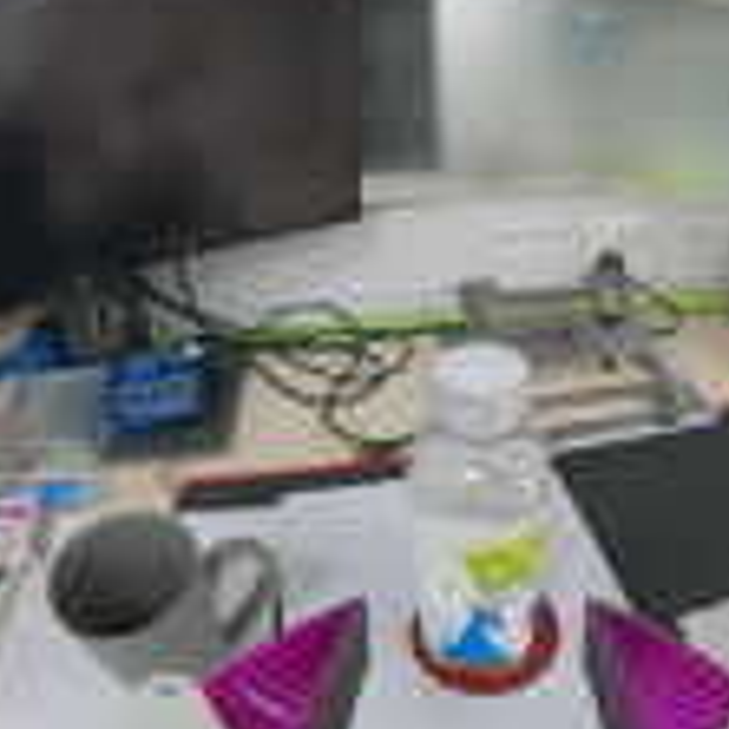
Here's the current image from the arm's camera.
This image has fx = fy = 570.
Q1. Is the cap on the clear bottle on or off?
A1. It is on.

Q2. please estimate depth for the red coaster at 489,679
A2. 26.8 centimeters

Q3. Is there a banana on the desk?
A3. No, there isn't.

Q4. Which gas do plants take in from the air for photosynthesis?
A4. Carbon dioxide

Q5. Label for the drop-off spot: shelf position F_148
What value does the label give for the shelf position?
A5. F_148

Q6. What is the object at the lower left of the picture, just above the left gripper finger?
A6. It is a grey mug with a handle.

